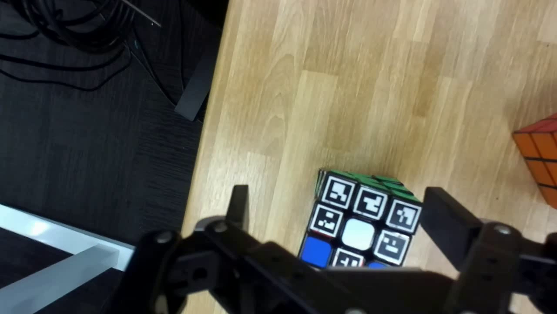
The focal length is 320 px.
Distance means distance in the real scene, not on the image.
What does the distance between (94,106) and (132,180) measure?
0.27 metres

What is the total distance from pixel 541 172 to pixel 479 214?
4.3 cm

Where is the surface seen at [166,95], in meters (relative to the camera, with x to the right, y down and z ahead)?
(-0.342, -0.192, 0.977)

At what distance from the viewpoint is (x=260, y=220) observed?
0.23 metres

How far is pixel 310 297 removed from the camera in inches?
2.95

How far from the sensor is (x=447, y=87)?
8.24 inches

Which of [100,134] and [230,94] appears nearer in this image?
[230,94]

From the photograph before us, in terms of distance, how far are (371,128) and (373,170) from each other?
0.03 meters

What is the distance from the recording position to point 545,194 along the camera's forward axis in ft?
0.67

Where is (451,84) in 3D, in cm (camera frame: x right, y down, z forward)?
(11.3, -4.8, 20.9)

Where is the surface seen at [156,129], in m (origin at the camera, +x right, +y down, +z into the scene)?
(-0.380, -0.090, 0.999)

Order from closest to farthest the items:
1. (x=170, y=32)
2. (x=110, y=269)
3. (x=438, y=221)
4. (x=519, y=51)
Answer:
(x=438, y=221) < (x=519, y=51) < (x=170, y=32) < (x=110, y=269)

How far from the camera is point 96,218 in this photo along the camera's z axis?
1.06m

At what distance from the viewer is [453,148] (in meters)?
0.21

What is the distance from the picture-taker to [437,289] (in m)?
0.09

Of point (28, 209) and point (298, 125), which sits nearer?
point (298, 125)

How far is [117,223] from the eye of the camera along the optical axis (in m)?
1.05

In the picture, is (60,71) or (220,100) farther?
(60,71)

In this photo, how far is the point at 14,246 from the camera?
1.10 meters

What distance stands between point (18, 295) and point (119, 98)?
58.2cm

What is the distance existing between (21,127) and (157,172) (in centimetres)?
50.0

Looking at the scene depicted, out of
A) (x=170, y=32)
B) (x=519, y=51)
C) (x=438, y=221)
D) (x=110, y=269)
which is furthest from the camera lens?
(x=110, y=269)

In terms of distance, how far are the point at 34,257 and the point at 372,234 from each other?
132.8cm
